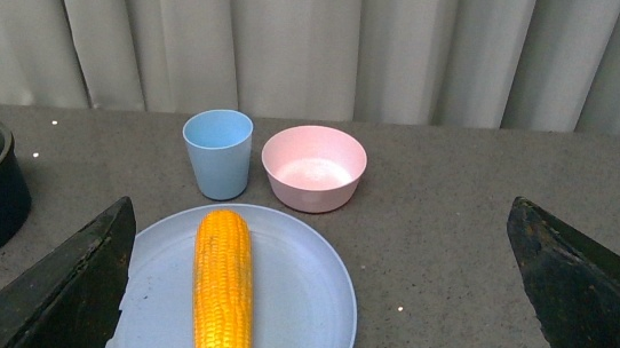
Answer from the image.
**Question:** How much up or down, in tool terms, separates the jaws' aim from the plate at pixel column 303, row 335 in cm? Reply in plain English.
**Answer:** Estimate: 28.3 centimetres down.

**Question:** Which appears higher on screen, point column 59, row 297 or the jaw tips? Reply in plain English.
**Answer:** The jaw tips are higher in the image.

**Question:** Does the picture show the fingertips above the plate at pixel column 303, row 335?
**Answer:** Yes.

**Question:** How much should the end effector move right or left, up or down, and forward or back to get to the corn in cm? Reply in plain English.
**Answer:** The corn is 5.3 centimetres to the left, 24.0 centimetres down and 19.2 centimetres forward.

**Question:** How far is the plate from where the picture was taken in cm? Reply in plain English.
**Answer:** That's 37.5 centimetres.

